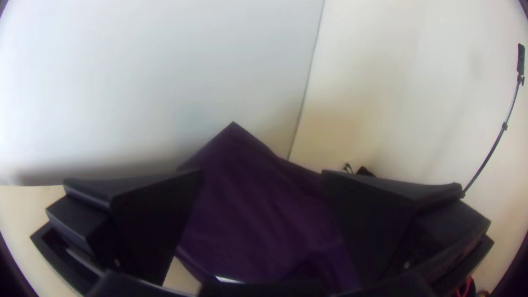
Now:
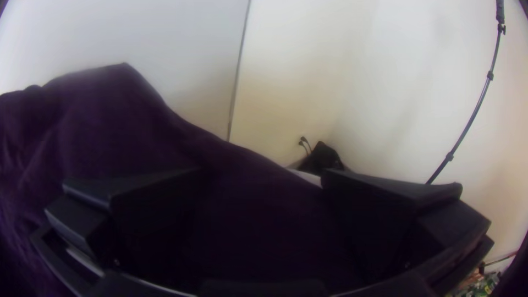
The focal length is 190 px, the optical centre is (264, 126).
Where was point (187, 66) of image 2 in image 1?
[264, 107]
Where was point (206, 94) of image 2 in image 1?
[275, 127]
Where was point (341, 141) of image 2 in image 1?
[382, 165]
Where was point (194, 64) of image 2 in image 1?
[269, 106]
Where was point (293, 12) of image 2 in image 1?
[346, 64]
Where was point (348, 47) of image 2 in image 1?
[392, 85]
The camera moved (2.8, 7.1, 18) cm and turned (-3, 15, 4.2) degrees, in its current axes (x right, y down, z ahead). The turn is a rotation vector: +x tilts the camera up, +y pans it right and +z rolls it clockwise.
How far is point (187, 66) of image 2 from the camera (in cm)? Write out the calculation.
Same point in image 1: (264, 107)
Lens distortion: too large to triangulate
Depth ≈ 47.5 cm
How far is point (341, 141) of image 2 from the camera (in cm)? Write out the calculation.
Same point in image 1: (382, 165)
Lens distortion: too large to triangulate
Depth ≈ 121.7 cm
